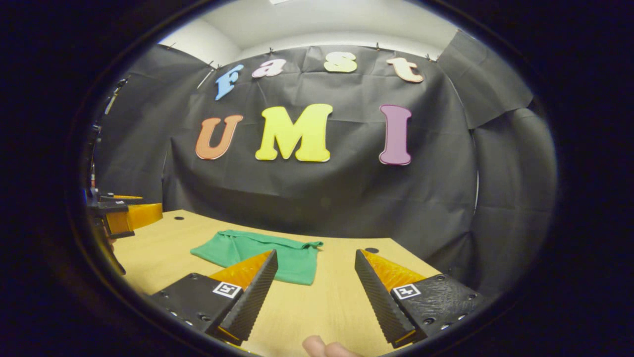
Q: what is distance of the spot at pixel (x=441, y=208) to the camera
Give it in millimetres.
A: Roughly 533 mm.
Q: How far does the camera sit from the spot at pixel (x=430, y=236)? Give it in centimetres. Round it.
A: Roughly 53 cm.
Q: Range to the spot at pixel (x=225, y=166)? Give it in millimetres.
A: Roughly 706 mm.
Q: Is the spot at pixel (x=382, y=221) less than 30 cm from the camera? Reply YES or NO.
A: NO.
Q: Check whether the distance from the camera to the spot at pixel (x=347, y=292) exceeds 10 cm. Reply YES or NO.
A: YES.
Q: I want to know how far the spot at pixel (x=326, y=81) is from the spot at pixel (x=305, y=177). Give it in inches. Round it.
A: Roughly 24 in.
